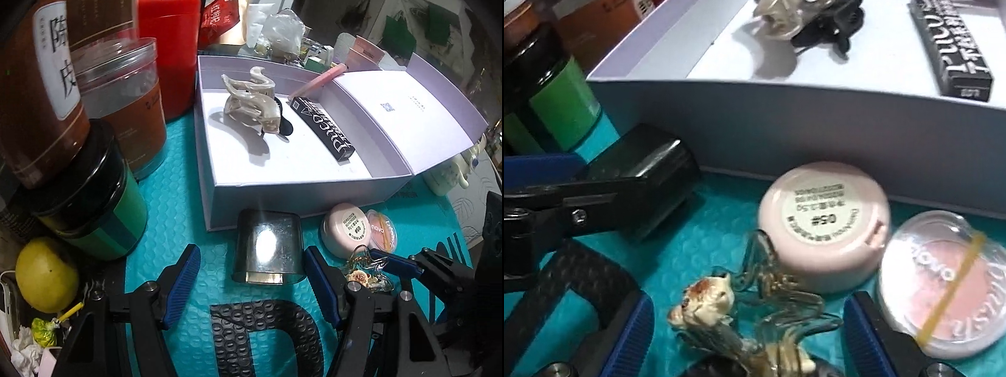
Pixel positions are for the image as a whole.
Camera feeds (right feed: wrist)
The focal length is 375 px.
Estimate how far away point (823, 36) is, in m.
0.23
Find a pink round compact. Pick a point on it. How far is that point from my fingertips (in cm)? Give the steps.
Where the fingertips would meet: at (751, 300), depth ≈ 12.9 cm
Pink round compact: at (824, 226), depth ≈ 12.7 cm
Forward = object depth − fingertip depth = 12.7 − 12.9 = -0.2 cm
Right of the fingertips ≈ 2.5 cm
Down from the fingertips ≈ -2.6 cm
Total distance = √(forward² + right² + down²) = √((-0.2)² + 2.5² + (-2.6)²) = 3.6 cm
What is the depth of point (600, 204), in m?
0.12
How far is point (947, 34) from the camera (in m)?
0.18
